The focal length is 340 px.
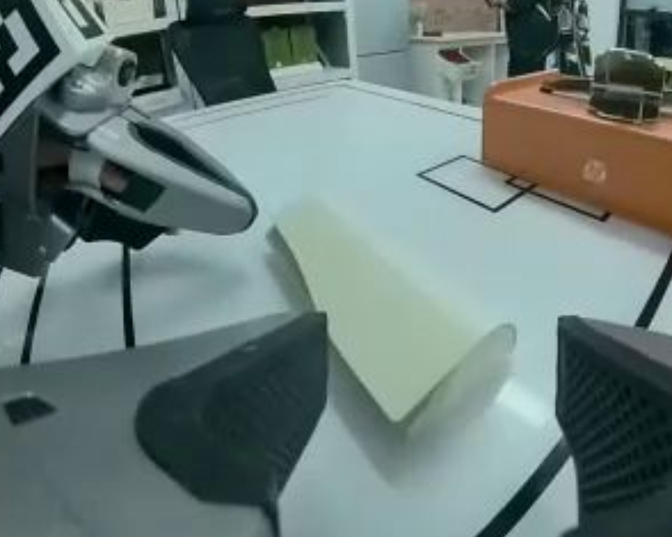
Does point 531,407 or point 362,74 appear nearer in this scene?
point 531,407

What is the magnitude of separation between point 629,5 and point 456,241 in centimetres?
531.8

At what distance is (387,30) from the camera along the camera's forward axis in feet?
6.380

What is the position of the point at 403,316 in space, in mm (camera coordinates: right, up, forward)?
(29, -22, 157)

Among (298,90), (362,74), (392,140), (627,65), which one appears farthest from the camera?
(362,74)

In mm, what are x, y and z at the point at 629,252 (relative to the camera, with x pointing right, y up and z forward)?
(189, -3, 179)

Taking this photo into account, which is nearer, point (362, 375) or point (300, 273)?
point (362, 375)

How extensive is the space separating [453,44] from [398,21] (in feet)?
2.349

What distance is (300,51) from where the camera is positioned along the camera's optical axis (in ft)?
6.481

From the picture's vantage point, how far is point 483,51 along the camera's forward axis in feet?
8.384

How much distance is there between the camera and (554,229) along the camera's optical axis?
0.215m

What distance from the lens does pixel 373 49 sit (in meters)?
1.976

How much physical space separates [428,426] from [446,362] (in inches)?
1.17

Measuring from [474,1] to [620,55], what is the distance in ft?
13.103

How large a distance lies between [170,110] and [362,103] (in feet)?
4.574

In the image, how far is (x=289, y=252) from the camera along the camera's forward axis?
0.729ft

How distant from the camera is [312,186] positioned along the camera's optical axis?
13.08 inches

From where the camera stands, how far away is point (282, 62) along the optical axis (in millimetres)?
1980

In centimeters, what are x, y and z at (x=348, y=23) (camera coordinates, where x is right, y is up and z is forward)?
(-0.4, 144.5, 176.4)

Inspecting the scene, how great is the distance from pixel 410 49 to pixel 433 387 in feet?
8.524

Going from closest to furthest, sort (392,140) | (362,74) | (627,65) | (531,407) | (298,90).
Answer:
(531,407)
(627,65)
(392,140)
(298,90)
(362,74)

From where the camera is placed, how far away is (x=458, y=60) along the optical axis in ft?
7.689

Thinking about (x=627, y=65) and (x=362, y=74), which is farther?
(x=362, y=74)
